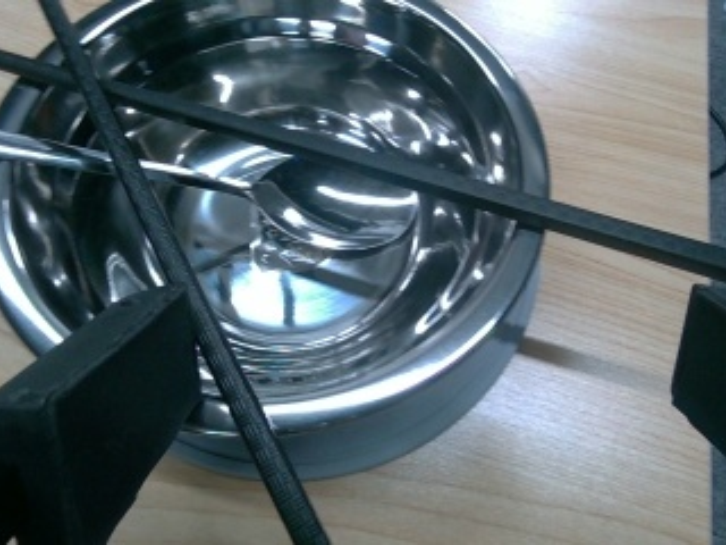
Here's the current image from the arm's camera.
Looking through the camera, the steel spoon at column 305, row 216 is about 155 millimetres away.
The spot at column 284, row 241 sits 160 millimetres from the camera.
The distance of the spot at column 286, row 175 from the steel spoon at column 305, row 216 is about 14 millimetres.
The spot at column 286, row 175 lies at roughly 156 millimetres from the camera.
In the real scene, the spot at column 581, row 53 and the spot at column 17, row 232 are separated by 216 millimetres, point to point.
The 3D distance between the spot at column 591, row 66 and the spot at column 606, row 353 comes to 127 millimetres.
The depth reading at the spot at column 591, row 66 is 206 millimetres.
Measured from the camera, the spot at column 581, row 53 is 209 millimetres away.
